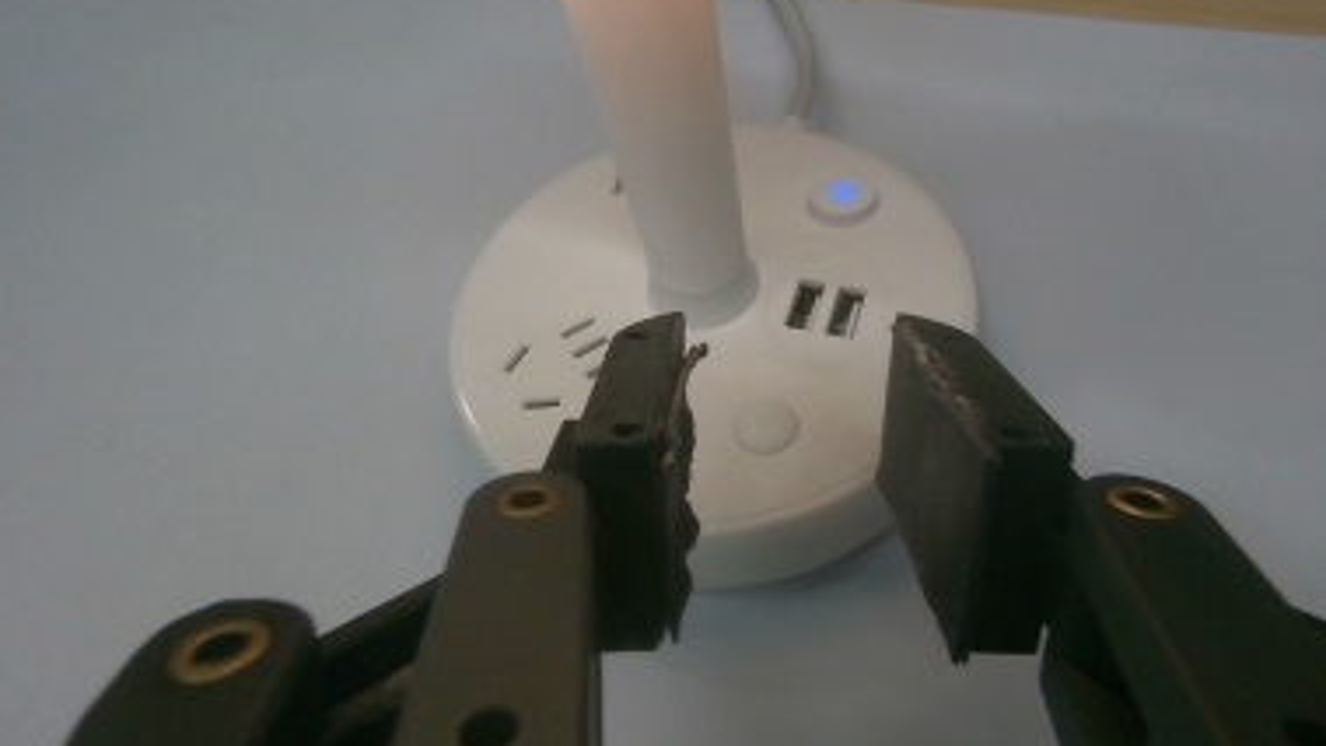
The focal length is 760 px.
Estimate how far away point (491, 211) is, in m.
0.235
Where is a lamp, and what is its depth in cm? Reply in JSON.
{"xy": [771, 274], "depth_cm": 16.5}
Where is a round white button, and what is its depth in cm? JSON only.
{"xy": [767, 422], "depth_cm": 14.2}
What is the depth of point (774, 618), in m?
0.151
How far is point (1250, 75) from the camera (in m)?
0.233
